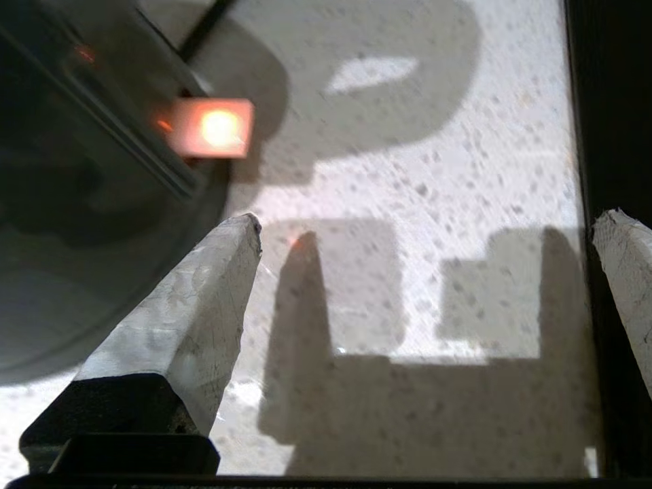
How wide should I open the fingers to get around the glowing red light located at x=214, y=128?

2.3 cm

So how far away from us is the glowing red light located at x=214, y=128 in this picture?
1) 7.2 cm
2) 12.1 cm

2) 12.1 cm

